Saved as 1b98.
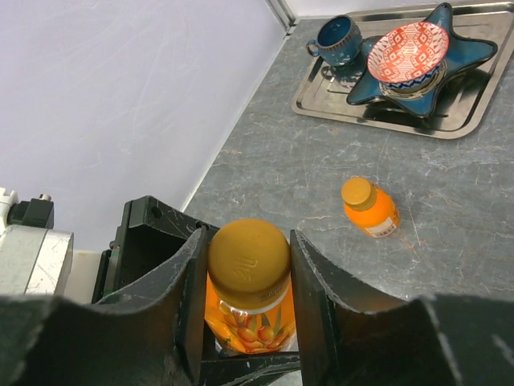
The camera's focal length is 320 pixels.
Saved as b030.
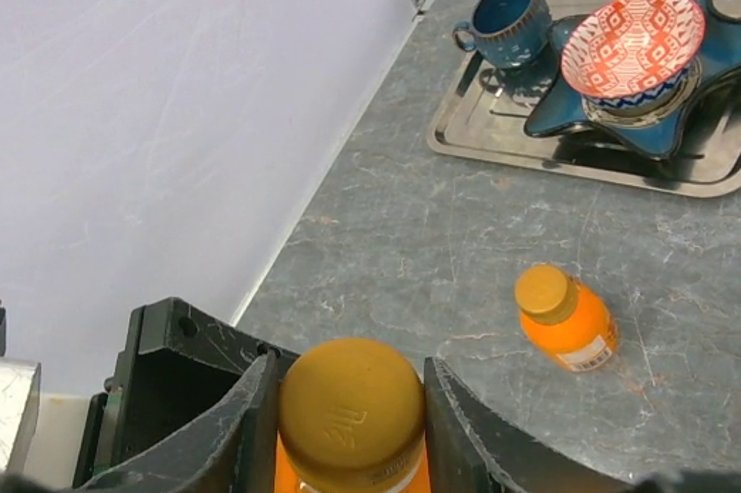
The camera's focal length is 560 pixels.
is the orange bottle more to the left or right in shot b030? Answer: Right.
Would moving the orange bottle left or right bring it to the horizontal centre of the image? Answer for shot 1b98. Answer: Left.
